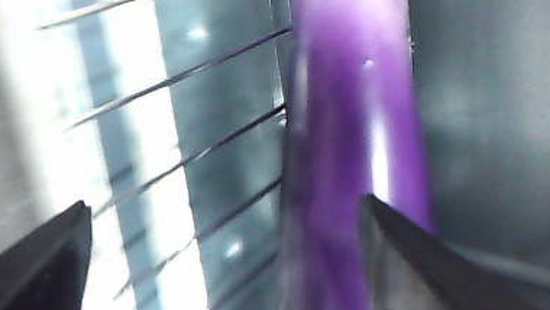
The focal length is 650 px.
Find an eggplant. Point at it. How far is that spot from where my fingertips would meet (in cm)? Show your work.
Where the fingertips would meet: pixel (229, 219), depth ≈ 12.3 cm
Eggplant: pixel (350, 154), depth ≈ 17.6 cm
Forward = object depth - fingertip depth = 17.6 - 12.3 = 5.3 cm
Right of the fingertips ≈ 3.3 cm
Down from the fingertips ≈ -0.5 cm
Total distance = sqrt(forward^2 + right^2 + down^2) = sqrt(5.3^2 + 3.3^2 + (-0.5)^2) = 6.3 cm
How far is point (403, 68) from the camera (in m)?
0.181
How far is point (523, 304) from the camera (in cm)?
8.2
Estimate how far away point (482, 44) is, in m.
0.292
